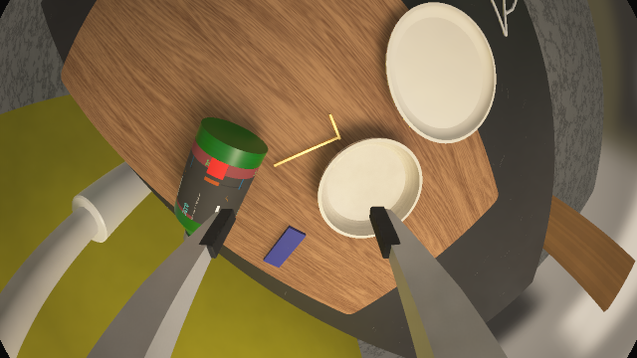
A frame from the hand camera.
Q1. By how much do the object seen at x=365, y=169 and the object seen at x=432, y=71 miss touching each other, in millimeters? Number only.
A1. 21

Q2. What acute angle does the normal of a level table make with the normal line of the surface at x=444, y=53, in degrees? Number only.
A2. 0

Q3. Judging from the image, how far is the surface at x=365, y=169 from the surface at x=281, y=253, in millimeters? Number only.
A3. 156

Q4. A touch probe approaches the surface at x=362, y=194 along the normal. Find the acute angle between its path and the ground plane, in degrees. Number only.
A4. 90

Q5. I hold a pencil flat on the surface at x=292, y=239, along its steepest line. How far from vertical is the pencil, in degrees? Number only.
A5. 90

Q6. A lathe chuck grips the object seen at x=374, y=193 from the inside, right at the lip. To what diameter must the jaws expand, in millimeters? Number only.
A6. 119

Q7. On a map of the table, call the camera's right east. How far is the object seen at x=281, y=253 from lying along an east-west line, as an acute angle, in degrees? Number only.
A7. 54

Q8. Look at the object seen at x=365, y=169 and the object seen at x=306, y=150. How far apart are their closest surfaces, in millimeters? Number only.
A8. 11

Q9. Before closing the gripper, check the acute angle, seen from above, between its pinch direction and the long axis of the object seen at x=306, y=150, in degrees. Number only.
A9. 21

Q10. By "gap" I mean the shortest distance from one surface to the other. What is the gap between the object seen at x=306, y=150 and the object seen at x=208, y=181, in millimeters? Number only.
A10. 23

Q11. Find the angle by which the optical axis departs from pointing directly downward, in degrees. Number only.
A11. 25

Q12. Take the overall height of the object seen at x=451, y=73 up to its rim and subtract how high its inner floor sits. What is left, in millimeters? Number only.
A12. 12

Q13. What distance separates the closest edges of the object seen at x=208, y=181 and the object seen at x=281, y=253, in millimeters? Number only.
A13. 70

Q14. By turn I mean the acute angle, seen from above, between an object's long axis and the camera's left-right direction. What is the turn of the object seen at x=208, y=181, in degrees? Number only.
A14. 59

